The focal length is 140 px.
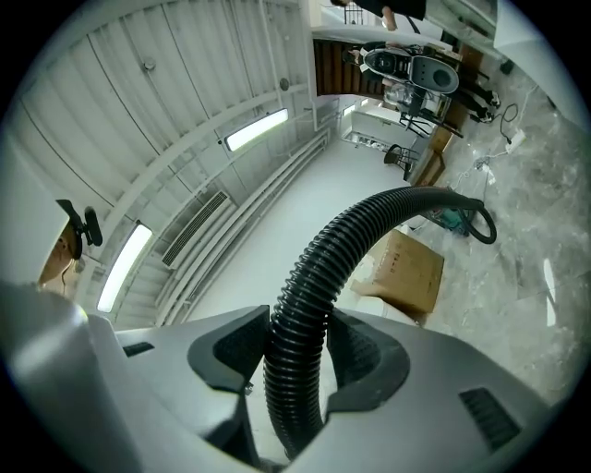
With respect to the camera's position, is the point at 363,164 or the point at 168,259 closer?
the point at 168,259

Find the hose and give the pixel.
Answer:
(342, 250)

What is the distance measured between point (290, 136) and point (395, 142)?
3.258 m

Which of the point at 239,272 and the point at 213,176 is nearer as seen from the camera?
the point at 213,176

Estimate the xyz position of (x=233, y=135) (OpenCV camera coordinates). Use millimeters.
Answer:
(-735, -1170, 1295)

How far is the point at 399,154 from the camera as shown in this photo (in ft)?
7.920

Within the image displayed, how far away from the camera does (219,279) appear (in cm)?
208.3

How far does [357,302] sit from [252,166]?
2677 millimetres

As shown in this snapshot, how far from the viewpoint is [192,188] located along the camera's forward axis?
149.6 centimetres

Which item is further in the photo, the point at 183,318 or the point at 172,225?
the point at 183,318

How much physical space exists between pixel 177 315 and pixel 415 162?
5516 mm

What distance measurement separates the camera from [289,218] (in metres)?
2.448

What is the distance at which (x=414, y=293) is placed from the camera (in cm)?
91.9

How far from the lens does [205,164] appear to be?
1492mm

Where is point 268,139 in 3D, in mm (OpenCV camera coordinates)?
(-523, -1740, 2153)

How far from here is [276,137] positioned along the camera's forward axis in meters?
2.271

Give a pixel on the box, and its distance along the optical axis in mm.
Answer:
(406, 272), 990 mm

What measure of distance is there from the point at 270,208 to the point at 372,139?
4096 mm

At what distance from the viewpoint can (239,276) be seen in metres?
2.072
